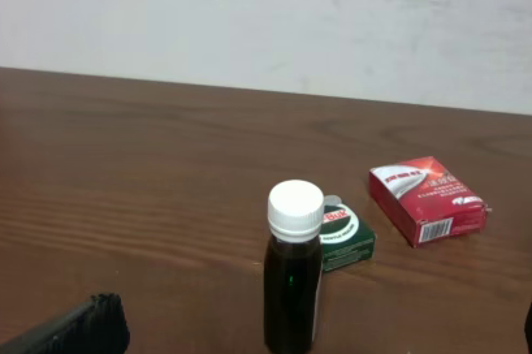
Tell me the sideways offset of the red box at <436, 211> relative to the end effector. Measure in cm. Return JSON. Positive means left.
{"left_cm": -10.0}
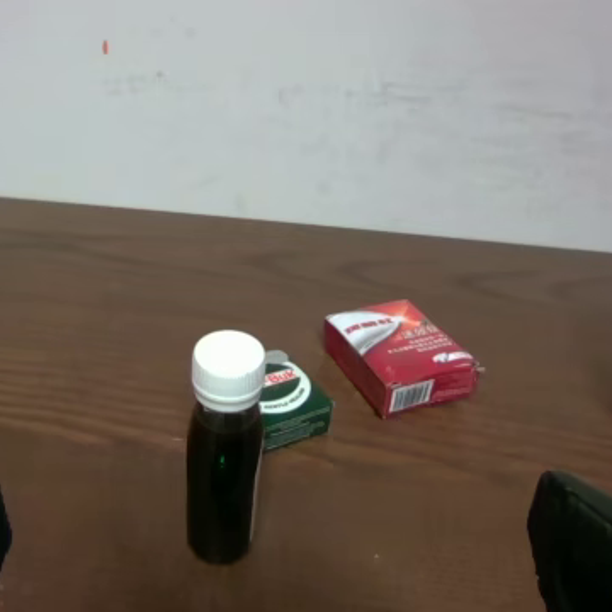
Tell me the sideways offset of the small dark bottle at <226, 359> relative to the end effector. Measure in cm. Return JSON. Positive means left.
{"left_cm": 1.0}
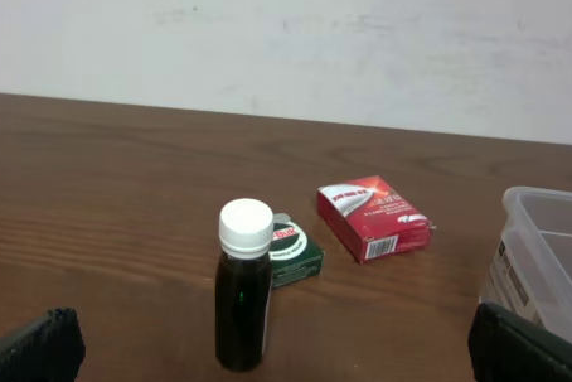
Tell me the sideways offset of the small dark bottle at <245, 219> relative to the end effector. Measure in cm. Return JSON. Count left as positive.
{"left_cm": 1.0}
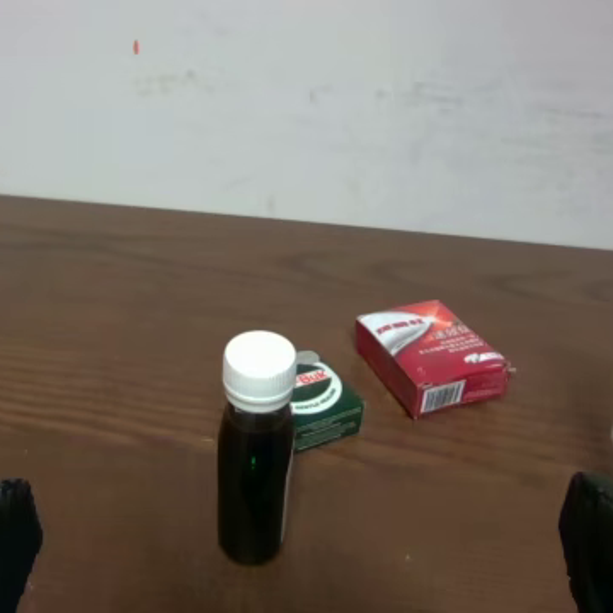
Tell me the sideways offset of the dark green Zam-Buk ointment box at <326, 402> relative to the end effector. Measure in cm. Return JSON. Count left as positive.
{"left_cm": -2.4}
